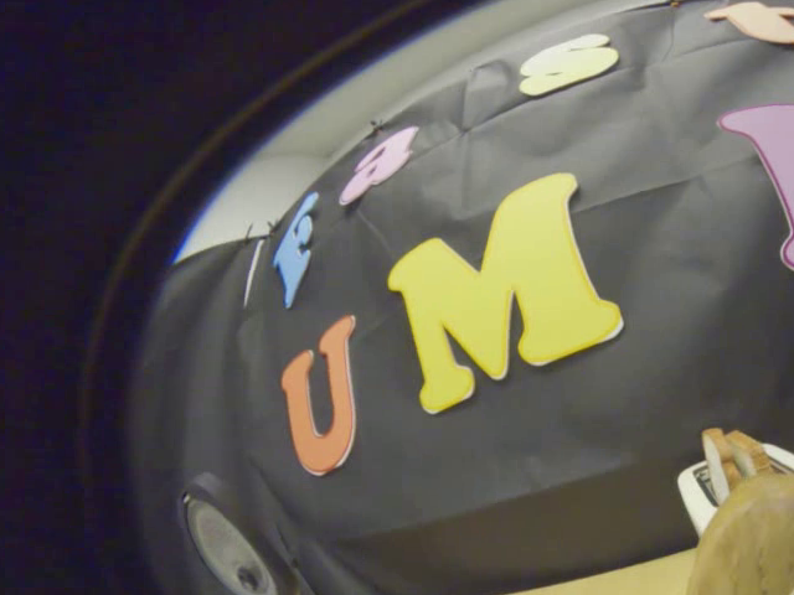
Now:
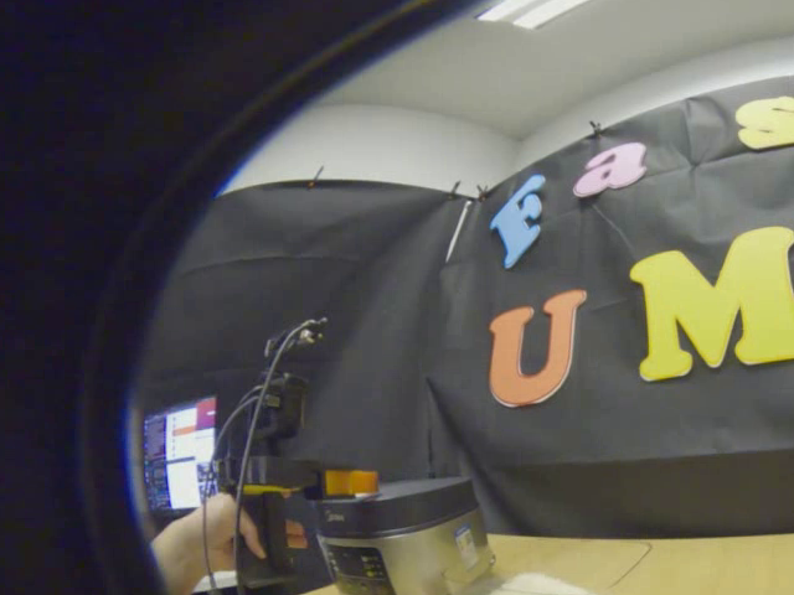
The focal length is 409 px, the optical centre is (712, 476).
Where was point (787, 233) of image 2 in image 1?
[566, 179]
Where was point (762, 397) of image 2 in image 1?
[568, 405]
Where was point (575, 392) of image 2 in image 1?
[368, 444]
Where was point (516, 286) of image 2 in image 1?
[295, 329]
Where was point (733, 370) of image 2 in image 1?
[524, 377]
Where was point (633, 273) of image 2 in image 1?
[391, 279]
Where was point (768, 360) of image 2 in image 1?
[563, 354]
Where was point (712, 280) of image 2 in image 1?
[477, 264]
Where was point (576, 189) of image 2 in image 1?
[342, 196]
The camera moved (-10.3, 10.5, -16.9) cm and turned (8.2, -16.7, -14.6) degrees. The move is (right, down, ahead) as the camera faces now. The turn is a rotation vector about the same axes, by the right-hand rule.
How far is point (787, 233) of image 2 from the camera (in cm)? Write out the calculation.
Same point in image 1: (566, 179)
Lens distortion: too large to triangulate
Estimated depth ≈ 65.5 cm
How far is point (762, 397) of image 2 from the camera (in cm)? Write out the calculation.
Same point in image 1: (568, 405)
Lens distortion: too large to triangulate
Estimated depth ≈ 71.3 cm
